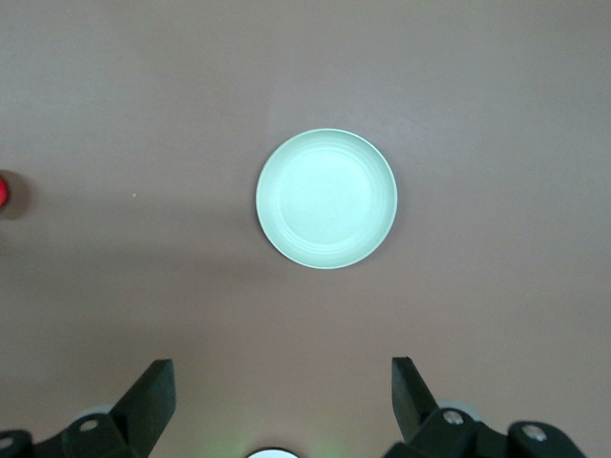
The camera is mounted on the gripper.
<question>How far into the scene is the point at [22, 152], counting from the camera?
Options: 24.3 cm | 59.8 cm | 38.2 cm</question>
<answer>59.8 cm</answer>
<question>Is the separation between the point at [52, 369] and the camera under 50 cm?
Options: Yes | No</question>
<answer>No</answer>
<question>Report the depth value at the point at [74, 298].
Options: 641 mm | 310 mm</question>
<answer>641 mm</answer>
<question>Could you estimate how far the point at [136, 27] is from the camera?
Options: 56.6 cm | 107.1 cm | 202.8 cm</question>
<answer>56.6 cm</answer>
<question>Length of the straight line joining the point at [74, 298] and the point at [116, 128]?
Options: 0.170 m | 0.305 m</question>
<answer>0.305 m</answer>
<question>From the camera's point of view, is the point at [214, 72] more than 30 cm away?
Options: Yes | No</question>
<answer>Yes</answer>
